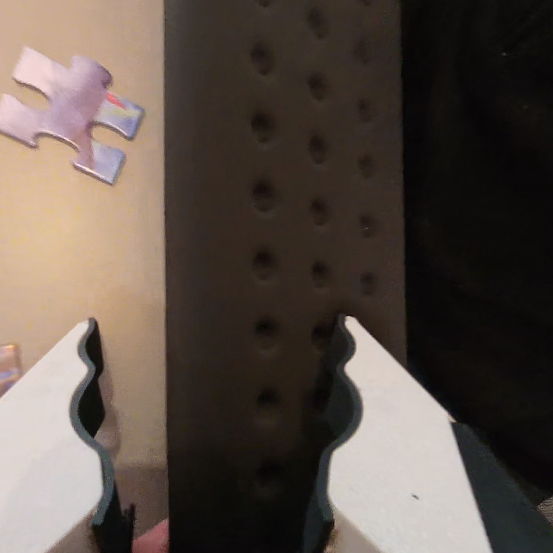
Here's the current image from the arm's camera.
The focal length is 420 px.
Input: For this image, determine the depth of the beige tabletop at (52, 242). Answer in centimetres. Just the number.
Output: 15.1
Input: Along the viewing direction, how far away is the spot at pixel (163, 497)? Answer in centimetres. Just the number.
Output: 14.4
Input: How far away from the viewer does the dark dimpled strip at (279, 134) sit? Answer in centimetres. Just the number.
Output: 15.4
Input: What distance separates the beige tabletop at (52, 242) from the dark dimpled strip at (279, 134)? Answer in centimetres. Just the number.
Output: 8.9
Input: I want to know how far the spot at pixel (539, 313) is from the camera. Answer in centimetres. Just the number.
Output: 20.8
